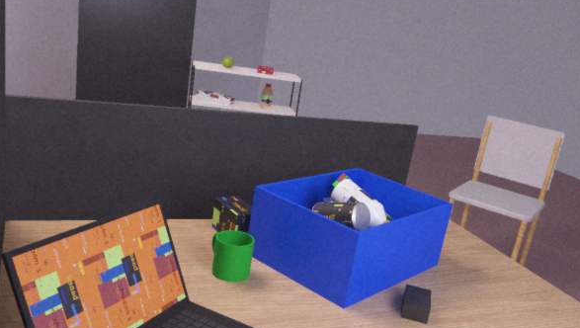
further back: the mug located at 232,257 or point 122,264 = the mug located at 232,257
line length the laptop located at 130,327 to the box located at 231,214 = 475 mm
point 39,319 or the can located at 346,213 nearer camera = point 39,319
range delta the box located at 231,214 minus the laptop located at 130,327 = 432 mm
